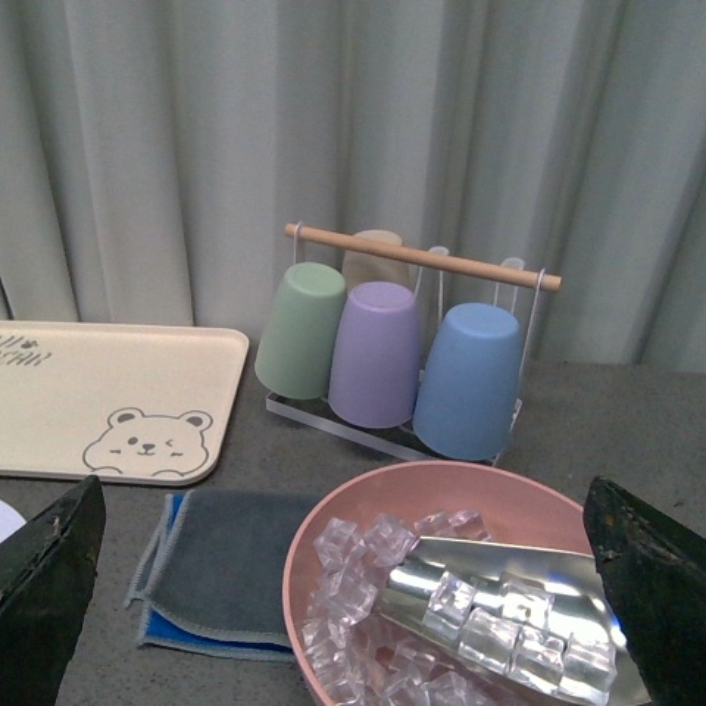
offset to the pink bowl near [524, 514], gripper frame: right by 14 centimetres, down by 20 centimetres, forward by 20 centimetres
finger alignment to the scoop: right by 14 centimetres, down by 18 centimetres
the scoop ahead of fingertips along the gripper's pointing direction: 13 centimetres
